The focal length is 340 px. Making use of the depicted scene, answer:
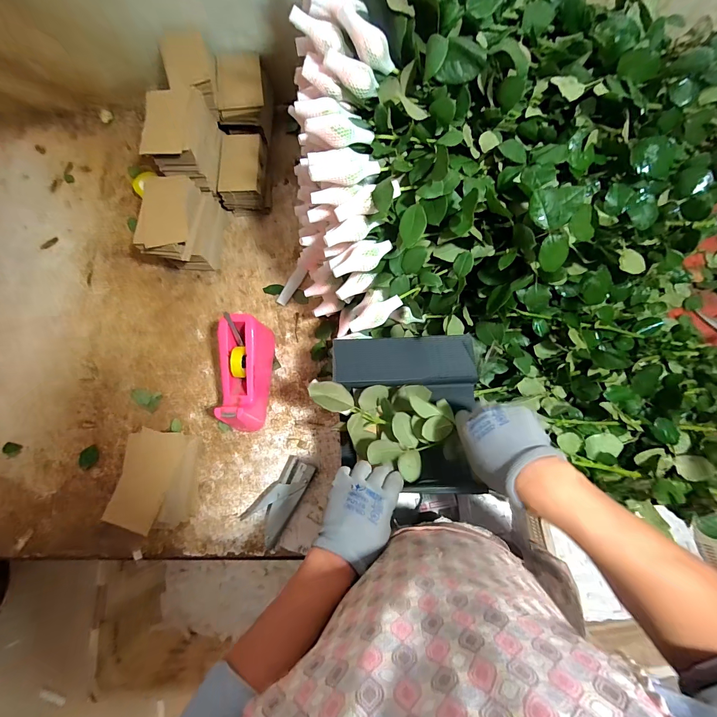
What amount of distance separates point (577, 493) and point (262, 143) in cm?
83.1

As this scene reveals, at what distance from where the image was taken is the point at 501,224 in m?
0.444

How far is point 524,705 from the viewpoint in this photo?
0.587ft

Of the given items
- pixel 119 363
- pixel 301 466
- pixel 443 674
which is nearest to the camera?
pixel 443 674

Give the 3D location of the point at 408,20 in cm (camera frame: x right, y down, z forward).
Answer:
(5.9, -39.7, 39.9)

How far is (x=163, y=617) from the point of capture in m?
1.119

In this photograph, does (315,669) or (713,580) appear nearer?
(315,669)

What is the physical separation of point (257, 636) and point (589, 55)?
2.724 ft

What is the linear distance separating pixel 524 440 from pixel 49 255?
992mm

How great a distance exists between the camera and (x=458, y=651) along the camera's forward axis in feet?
0.726

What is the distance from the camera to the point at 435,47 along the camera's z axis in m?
0.379

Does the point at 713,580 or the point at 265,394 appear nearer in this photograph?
the point at 713,580

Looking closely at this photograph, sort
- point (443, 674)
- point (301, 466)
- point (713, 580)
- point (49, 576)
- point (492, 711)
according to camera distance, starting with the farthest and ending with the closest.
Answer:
point (49, 576) > point (301, 466) > point (713, 580) > point (443, 674) > point (492, 711)

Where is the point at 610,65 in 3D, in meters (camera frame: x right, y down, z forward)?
(0.345, -0.399, 0.463)

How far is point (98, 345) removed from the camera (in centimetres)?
68.8

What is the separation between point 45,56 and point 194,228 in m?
0.535

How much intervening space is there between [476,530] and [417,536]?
90 mm

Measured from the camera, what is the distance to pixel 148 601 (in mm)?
1089

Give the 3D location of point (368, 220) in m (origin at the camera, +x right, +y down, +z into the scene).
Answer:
(0.013, -0.176, 0.434)

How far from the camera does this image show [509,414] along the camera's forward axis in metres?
0.385

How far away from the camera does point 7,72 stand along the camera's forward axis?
78.1 cm

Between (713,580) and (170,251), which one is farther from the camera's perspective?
(170,251)

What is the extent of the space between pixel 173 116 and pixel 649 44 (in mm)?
746
